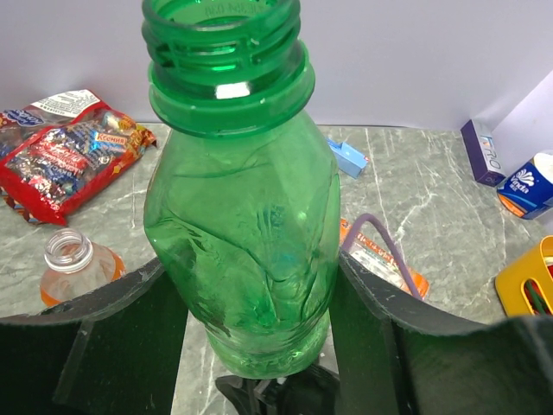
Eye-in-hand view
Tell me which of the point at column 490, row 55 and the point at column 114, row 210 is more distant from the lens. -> the point at column 490, row 55
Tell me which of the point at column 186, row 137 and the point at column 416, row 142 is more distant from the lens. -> the point at column 416, row 142
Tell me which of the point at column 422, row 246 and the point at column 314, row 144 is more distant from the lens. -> the point at column 422, row 246
